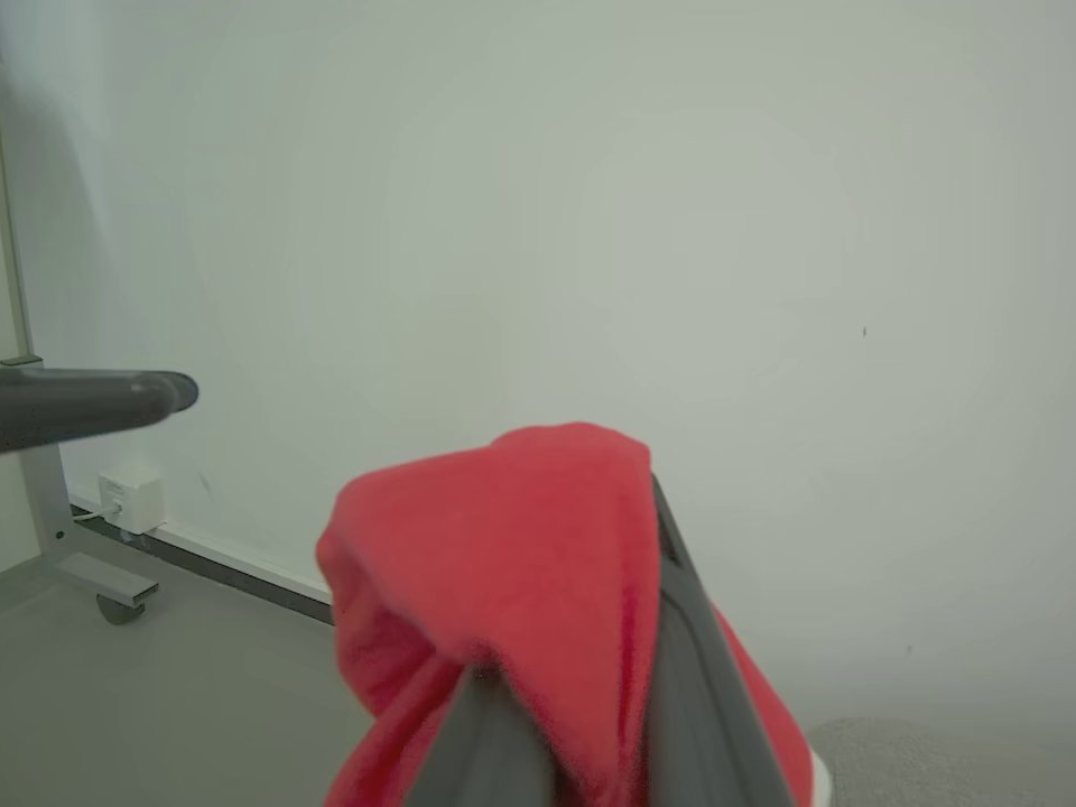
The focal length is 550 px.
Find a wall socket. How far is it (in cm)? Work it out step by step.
Location: (127, 498)
Opposite edges: (131, 465), (131, 532)
Apparent size = 532 − 465 = 67 px
Actual size ≈ 11.1 cm
Distance from the camera = focal length × actual size ÷ apparent size = 550 × 11.1 ÷ 67 = 91.1 cm
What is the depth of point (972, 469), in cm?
54.5
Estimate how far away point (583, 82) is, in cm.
54.4
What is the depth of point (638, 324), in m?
0.600
